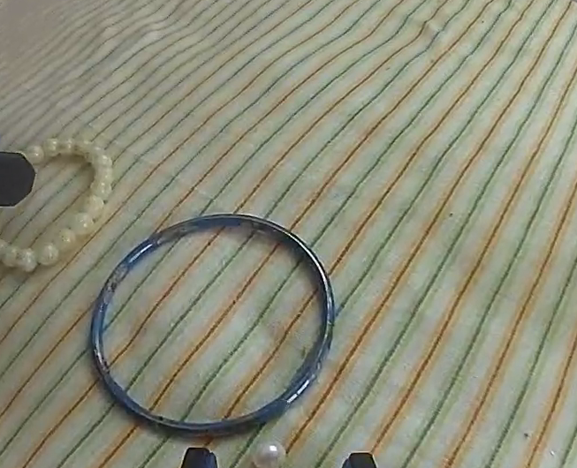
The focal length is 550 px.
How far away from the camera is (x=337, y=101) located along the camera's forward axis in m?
0.208

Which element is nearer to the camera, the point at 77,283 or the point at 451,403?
the point at 451,403

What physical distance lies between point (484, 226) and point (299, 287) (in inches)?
2.48

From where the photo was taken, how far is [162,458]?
0.129 metres

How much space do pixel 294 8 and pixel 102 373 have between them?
19.9cm

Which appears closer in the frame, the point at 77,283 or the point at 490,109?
the point at 77,283

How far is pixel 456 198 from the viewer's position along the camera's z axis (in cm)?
17.5

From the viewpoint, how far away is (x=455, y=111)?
20.3 centimetres

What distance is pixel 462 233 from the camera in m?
0.166

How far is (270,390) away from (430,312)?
0.050m

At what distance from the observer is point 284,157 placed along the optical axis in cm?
19.0

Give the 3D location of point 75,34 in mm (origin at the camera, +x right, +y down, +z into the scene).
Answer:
(-110, -110, 261)

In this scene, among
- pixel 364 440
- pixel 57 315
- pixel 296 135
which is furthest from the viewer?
pixel 296 135

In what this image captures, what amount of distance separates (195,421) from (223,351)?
22mm

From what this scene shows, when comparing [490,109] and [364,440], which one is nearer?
[364,440]

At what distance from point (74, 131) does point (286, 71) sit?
90 millimetres

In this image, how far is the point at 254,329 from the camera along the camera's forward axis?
0.151 meters

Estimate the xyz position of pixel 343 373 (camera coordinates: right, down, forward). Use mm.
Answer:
(15, 37, 141)

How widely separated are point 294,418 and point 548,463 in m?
0.069

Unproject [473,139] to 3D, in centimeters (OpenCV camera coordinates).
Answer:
(6.8, -3.6, 19.2)

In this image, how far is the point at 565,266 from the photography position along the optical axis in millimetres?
157

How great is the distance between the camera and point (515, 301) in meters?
0.151

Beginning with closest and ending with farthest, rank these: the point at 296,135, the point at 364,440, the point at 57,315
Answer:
the point at 364,440 < the point at 57,315 < the point at 296,135
